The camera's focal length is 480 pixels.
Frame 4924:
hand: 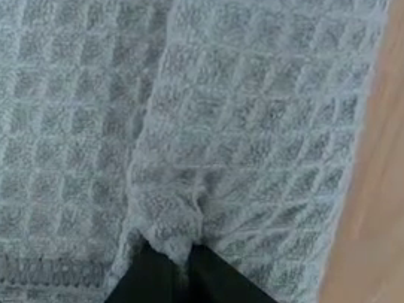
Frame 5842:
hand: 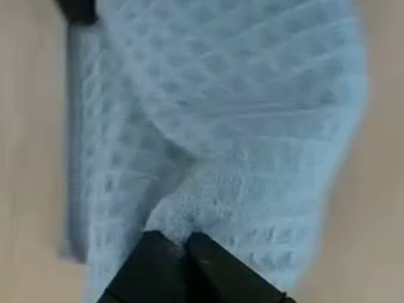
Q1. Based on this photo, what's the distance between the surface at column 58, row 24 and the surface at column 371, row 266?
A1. The distance is about 15.5 centimetres.

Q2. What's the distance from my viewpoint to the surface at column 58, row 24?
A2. About 18.3 centimetres.

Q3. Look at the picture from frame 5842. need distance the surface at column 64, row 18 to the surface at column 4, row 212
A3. Approximately 8.1 centimetres.

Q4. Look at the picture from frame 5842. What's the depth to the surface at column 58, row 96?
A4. Looks like 18.6 centimetres.

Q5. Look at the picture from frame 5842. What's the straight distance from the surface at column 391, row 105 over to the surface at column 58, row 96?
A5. Roughly 12.7 centimetres.

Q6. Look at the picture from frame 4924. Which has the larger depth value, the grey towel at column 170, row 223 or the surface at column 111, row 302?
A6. The grey towel at column 170, row 223 is the farther one.

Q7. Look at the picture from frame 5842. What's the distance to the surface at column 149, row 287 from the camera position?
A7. I'd say 7.5 centimetres.

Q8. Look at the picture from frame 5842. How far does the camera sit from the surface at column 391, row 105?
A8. It's about 19.4 centimetres away.

